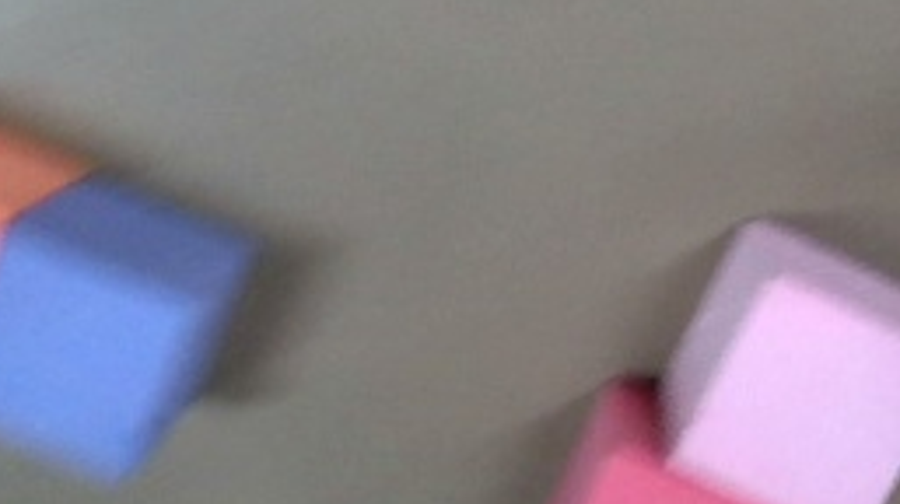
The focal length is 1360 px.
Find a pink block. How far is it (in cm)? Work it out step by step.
Position in the image: (814, 372)
Edge pixels: (746, 503), (863, 268)
Size in pixels = sqrt((863 - 746)^2 + (503 - 268)^2) = 263 px
True size ≈ 7.8 cm
Distance from the camera = focal length * true size / size in pixels = 1360 * 7.8 / 263 = 40.3 cm
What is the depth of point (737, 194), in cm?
42.7
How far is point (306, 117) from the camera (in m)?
0.424
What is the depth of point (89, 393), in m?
0.379
